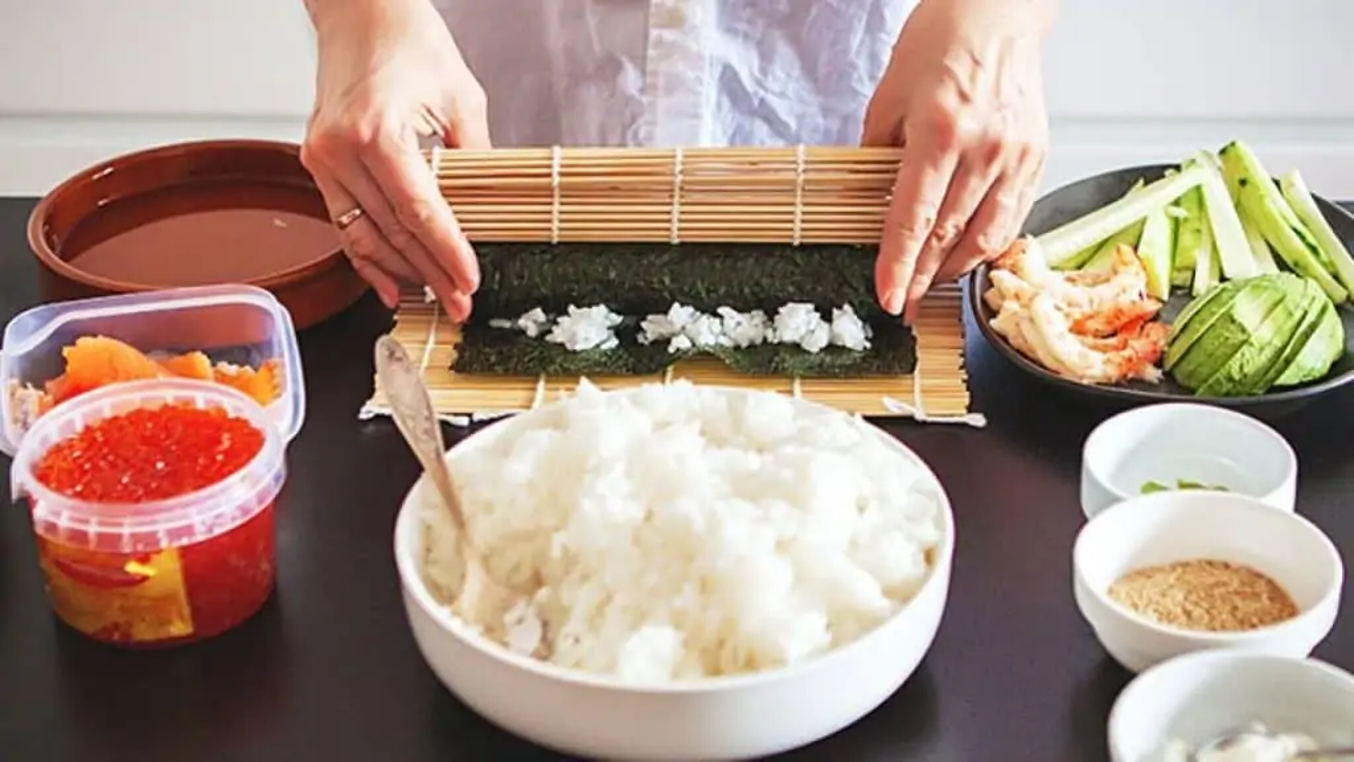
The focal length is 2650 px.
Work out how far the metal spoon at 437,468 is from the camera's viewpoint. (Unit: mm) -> around 1006 millimeters
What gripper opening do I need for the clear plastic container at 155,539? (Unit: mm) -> around 103 millimeters
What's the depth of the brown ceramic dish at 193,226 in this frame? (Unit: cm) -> around 128.8 centimeters
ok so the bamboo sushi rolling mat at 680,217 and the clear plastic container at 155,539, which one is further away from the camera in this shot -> the bamboo sushi rolling mat
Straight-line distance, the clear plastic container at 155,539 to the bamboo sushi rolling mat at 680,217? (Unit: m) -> around 0.325 meters
